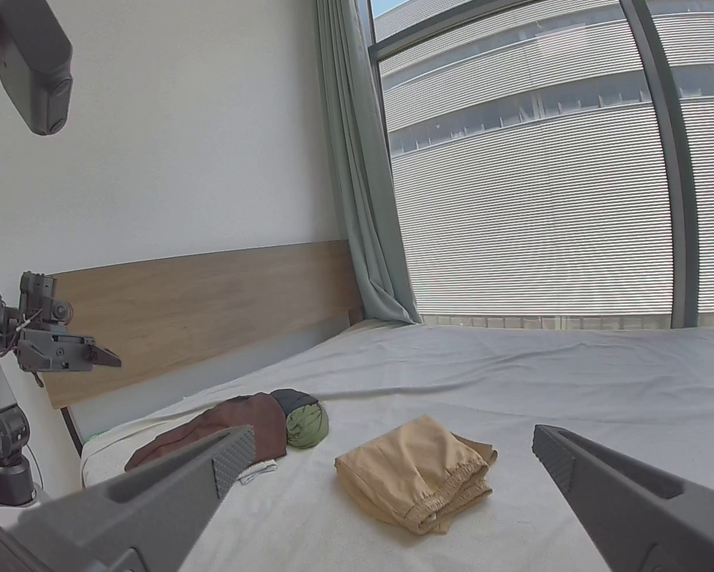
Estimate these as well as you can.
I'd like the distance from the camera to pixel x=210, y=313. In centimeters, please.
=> 110.3
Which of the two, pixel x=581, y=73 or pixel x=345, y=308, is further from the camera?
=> pixel x=345, y=308
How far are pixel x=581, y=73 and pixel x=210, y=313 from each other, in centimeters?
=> 187.8
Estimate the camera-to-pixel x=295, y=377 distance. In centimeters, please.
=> 104.6
